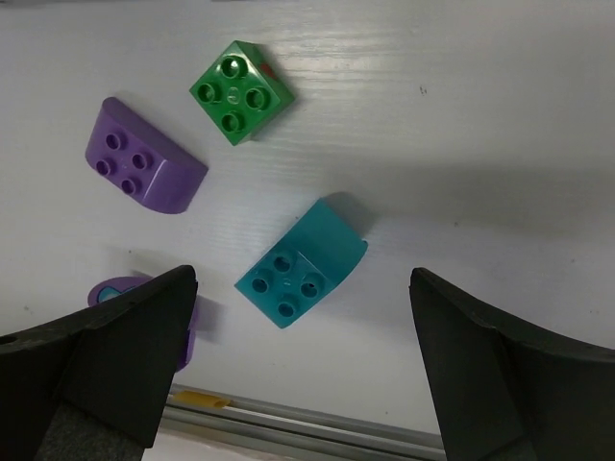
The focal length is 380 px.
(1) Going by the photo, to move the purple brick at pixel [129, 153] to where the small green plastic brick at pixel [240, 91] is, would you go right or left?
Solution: right
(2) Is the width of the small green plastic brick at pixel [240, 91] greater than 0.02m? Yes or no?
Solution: yes
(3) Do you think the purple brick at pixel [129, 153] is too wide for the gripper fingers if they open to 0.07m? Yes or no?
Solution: no
